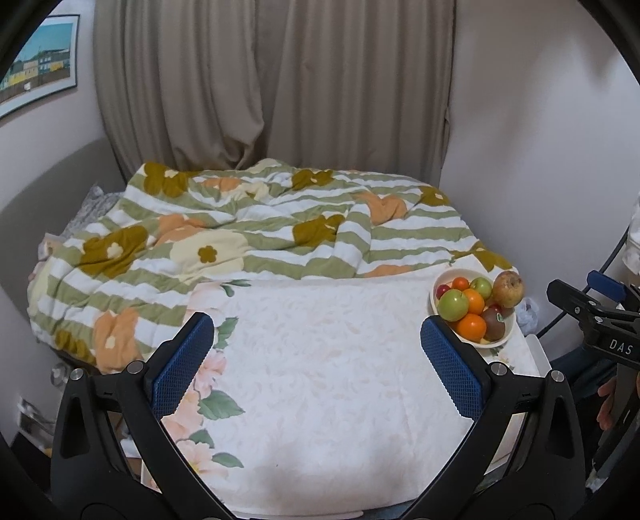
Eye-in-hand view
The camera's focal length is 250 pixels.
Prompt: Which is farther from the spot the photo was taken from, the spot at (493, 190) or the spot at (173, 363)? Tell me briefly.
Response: The farther one is the spot at (493, 190).

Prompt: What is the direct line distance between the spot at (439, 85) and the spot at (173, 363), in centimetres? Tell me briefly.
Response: Estimated: 161.5cm.

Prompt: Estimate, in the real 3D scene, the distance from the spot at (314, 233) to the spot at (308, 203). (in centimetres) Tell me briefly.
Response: My estimate is 23.1cm.

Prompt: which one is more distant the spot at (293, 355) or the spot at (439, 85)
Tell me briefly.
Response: The spot at (439, 85).

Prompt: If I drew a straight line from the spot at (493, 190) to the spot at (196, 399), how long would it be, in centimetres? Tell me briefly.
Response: Roughly 129.6cm.

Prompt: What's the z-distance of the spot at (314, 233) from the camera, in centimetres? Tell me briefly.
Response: Depth: 85.0cm.

